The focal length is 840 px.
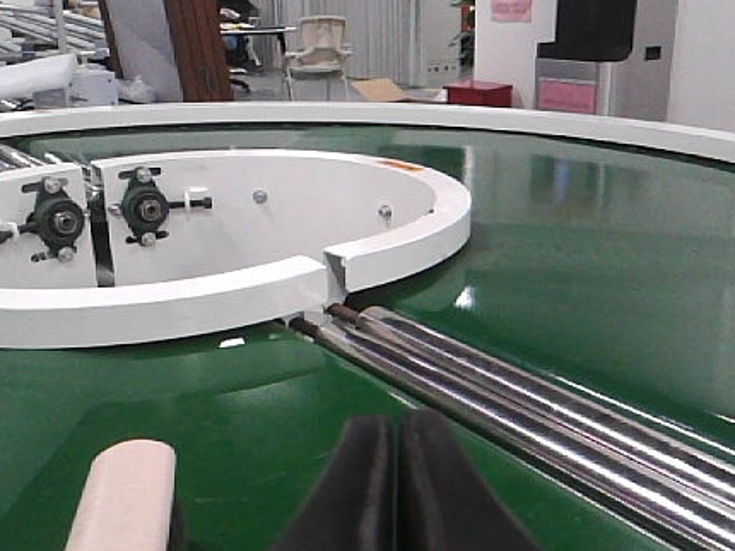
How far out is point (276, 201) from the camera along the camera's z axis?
3.833 feet

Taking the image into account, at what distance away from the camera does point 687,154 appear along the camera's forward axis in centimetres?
132.4

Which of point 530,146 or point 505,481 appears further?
point 530,146

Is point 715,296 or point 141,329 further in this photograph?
point 715,296

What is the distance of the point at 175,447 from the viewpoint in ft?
1.646

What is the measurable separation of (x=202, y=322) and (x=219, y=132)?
3.334 ft

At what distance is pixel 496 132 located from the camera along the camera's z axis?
5.110ft

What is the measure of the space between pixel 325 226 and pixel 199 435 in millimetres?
650

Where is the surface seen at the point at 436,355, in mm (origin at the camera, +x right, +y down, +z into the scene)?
(51, 58, 617)

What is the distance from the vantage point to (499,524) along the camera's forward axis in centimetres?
8.4

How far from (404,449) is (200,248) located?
110.1 centimetres

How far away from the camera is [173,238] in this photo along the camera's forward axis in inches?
45.89

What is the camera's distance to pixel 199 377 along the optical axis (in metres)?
0.588

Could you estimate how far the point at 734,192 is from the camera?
108.4 cm

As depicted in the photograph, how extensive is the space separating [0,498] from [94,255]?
0.693 metres

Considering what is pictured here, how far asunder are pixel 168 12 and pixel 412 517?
209.1 cm

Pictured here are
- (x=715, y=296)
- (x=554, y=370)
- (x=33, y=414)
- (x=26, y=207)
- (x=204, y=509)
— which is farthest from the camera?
(x=26, y=207)

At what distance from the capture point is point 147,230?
1.143 m

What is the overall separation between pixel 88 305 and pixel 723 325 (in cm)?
48.4

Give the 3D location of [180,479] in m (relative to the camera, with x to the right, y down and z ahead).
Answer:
(-0.102, 0.112, 0.469)

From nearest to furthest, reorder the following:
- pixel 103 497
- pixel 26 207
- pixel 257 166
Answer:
pixel 103 497 → pixel 26 207 → pixel 257 166

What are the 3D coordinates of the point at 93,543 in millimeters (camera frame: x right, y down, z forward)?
(-104, 102, 327)

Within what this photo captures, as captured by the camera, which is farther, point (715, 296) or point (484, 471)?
point (715, 296)
